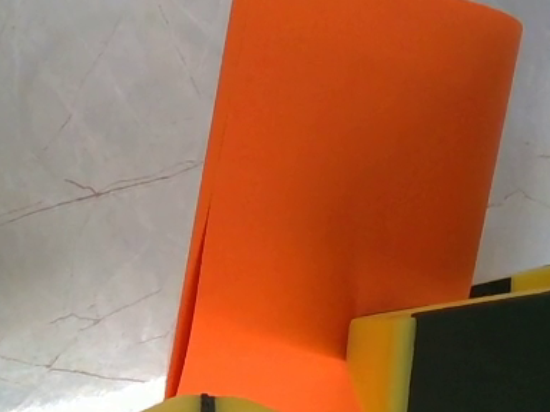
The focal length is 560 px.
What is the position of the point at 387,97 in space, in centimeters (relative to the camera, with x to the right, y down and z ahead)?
(3.2, -3.1, 16.6)

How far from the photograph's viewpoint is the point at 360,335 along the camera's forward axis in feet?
0.50

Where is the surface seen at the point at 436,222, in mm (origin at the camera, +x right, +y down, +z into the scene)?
(50, 5, 183)

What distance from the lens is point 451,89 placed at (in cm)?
18.2

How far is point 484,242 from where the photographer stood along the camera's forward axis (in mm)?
218

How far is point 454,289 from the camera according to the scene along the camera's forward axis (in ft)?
0.64

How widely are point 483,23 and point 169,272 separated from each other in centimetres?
13.1

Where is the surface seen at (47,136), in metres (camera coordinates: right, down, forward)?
(-0.047, -0.014, 0.112)

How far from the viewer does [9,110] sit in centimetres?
10.7

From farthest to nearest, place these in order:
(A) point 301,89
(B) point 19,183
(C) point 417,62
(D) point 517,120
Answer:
1. (D) point 517,120
2. (C) point 417,62
3. (A) point 301,89
4. (B) point 19,183

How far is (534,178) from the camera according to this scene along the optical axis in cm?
23.3

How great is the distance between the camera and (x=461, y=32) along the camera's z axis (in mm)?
184

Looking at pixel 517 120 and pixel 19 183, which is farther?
pixel 517 120

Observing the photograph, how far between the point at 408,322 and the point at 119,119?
0.08m

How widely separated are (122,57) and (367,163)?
7.7 cm

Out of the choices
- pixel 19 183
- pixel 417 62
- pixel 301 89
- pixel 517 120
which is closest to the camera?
pixel 19 183

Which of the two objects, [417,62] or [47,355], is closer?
[47,355]

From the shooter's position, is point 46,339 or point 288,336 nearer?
point 46,339

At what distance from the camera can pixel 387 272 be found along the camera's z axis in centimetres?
17.3

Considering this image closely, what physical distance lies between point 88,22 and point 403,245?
0.11m

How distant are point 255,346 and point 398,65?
0.295ft

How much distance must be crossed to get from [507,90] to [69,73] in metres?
0.15

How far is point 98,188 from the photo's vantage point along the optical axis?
0.396 feet
